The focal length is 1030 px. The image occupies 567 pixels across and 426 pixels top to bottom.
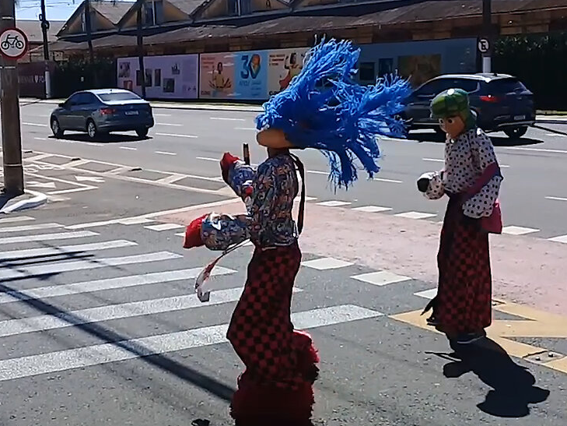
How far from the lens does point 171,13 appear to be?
70.1 metres

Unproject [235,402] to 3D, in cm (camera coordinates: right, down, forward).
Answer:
(-25, 97, 528)

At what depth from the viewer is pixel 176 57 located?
5697cm

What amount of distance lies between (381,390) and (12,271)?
5070 mm

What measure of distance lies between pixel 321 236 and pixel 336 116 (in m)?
6.53

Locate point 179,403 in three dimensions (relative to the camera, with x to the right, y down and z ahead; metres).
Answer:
(-0.58, 1.07, 5.80)

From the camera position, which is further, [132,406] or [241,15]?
[241,15]

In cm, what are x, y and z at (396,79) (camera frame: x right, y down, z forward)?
(61, -73, 556)

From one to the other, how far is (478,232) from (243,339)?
6.94 feet

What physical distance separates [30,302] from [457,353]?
3.65 metres

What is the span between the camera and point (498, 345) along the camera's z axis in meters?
6.83

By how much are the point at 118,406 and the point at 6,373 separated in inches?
41.8

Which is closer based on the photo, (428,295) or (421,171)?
(428,295)

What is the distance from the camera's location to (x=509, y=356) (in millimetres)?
6573

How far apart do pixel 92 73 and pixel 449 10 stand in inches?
1119

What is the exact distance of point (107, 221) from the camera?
13.6 m

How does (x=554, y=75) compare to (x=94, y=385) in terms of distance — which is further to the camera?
(x=554, y=75)

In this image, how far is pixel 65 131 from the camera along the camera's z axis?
1202 inches

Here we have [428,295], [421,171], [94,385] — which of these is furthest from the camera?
[421,171]

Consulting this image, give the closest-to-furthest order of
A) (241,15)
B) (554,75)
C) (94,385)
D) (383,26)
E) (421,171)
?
1. (94,385)
2. (421,171)
3. (554,75)
4. (383,26)
5. (241,15)

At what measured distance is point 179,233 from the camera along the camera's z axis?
12.3m

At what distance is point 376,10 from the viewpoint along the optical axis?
51.2m

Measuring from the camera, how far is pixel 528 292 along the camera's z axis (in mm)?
8479
